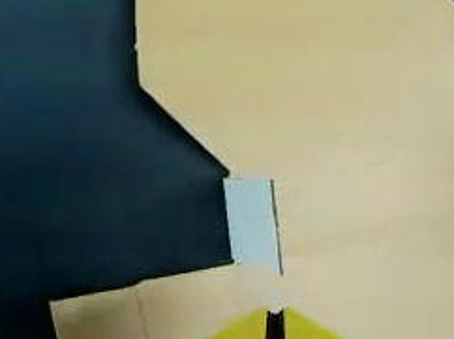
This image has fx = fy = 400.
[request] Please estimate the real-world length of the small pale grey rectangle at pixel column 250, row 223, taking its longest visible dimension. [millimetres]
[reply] Maybe 37 millimetres.
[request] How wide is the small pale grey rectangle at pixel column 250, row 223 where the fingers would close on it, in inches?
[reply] Something like 0.8 inches.
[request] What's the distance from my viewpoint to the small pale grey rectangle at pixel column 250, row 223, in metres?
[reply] Roughly 0.173 metres from the viewpoint.
